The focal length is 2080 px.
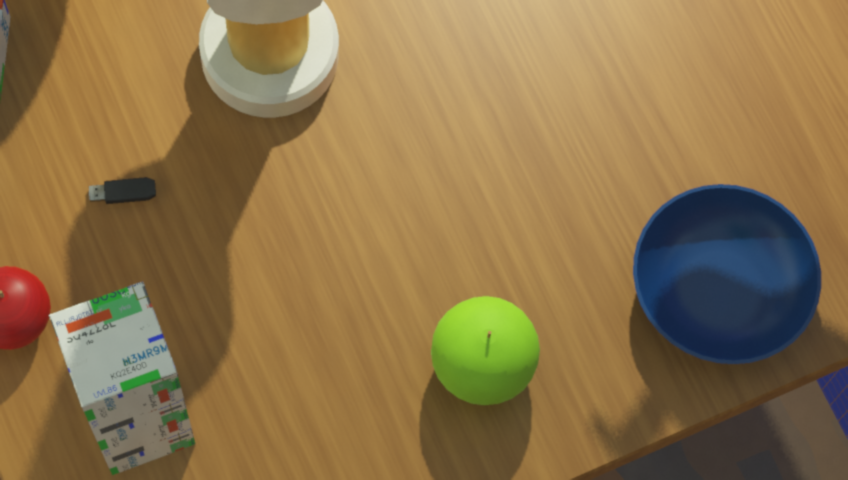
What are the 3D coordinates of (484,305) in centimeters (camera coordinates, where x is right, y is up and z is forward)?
(4.4, -4.8, 152.9)

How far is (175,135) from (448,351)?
29.2 cm

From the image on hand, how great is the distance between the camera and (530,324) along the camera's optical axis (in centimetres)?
153.9

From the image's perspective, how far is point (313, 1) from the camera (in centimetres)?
147.4

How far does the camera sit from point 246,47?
5.182 ft

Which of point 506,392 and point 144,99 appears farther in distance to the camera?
point 144,99

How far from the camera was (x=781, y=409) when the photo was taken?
2.394m

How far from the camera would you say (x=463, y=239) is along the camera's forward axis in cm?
161.7

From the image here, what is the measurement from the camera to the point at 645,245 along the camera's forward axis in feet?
5.225

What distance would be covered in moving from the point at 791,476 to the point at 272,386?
3.185ft

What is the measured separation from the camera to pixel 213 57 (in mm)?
1622

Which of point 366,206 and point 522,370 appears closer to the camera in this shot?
point 522,370

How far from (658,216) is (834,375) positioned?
2.689ft

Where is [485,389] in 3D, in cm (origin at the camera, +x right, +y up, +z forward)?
(4.5, -10.9, 151.9)

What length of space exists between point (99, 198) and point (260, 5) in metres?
0.235

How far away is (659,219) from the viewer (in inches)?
62.88

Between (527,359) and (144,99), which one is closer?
(527,359)

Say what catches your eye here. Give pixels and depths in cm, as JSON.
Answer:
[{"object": "bowl", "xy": [727, 274], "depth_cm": 161.2}, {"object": "box", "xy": [124, 377], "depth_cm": 136.5}]
